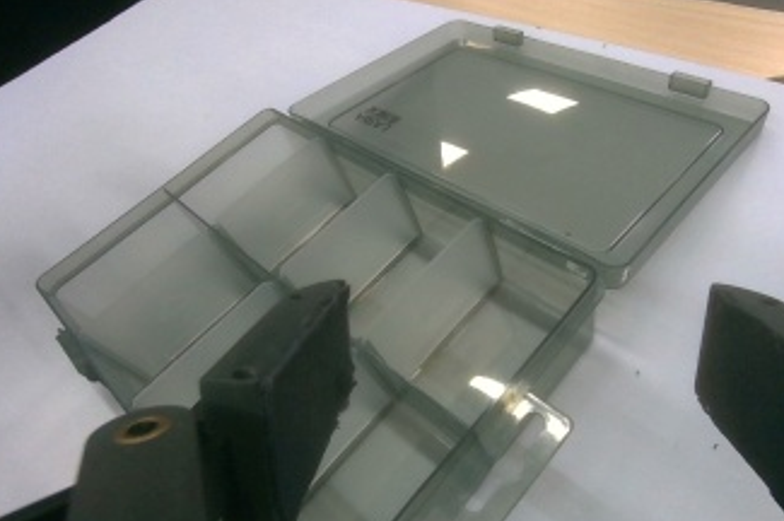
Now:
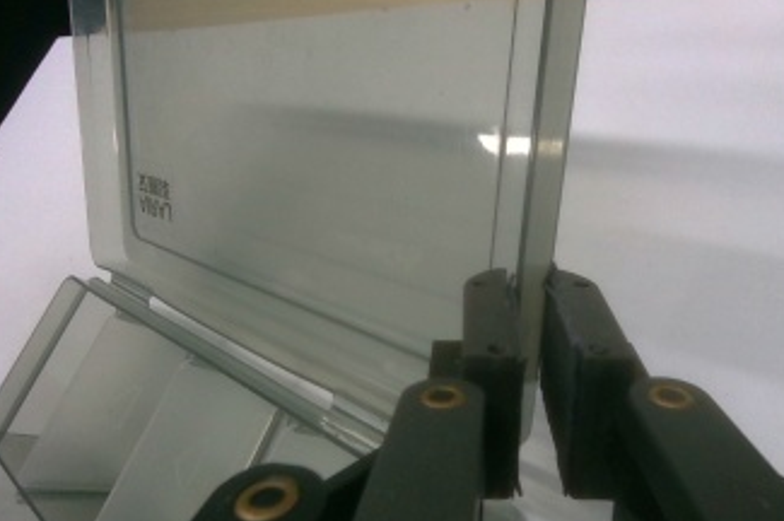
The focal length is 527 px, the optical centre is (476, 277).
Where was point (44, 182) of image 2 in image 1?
[186, 53]
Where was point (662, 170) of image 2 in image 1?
[720, 177]
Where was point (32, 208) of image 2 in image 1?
[169, 69]
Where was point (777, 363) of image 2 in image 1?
[769, 290]
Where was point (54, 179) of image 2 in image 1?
[197, 54]
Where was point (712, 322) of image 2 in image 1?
[734, 262]
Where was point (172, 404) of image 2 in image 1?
[368, 195]
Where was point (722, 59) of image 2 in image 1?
[771, 130]
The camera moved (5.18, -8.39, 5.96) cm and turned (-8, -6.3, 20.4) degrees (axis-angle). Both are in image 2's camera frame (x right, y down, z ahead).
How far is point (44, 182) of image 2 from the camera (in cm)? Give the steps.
Match in image 1: (186, 53)
Lens distortion: small
With the camera's turn undone = (186, 53) rotated by (8, 6.3, -20.4) degrees = (172, 87)
Shift in x = 172 - 44 = 128 px
Pixels from centre = 172 - 476 = -304 px
Depth = (focal length * move right - pixels from centre * move ahead) / shift = (527 * 5.18 - (-304) * 5.96) / 128 = (2729.86 - (-1811.84)) / 128 = 4541.7 / 128 = 35.5 cm
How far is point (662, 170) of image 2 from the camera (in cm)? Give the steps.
Match in image 1: (720, 177)
Lens distortion: small
With the camera's turn undone = (720, 177) rotated by (8, 6.3, -20.4) degrees = (737, -9)
Shift in y = -9 - 170 = -179 px
Pixels from centre = -9 - 277 = -286 px
Depth = (focal length * move down - pixels from centre * move ahead) / shift = (527 * (-8.39) - (-286) * 5.96) / (-179) = (-4421.53 - (-1704.56)) / (-179) = -2716.97 / (-179) = 15.2 cm
